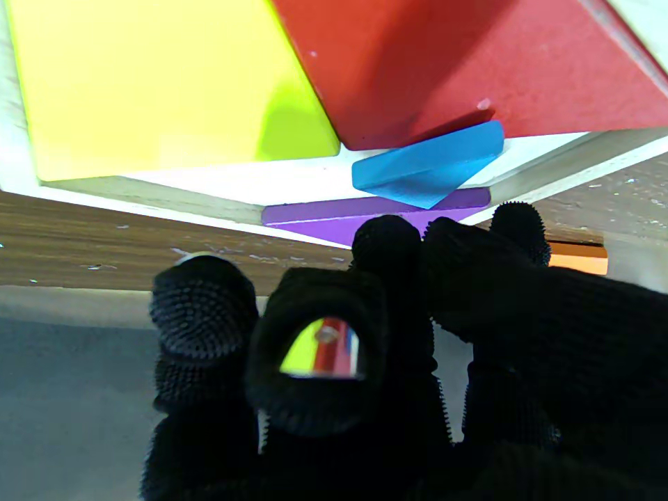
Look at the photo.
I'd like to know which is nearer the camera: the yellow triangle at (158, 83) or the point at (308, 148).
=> Looks like the yellow triangle at (158, 83).
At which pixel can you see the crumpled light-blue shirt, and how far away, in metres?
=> This photo doesn't show any crumpled light-blue shirt.
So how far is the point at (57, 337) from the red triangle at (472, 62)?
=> Estimated: 0.395 m.
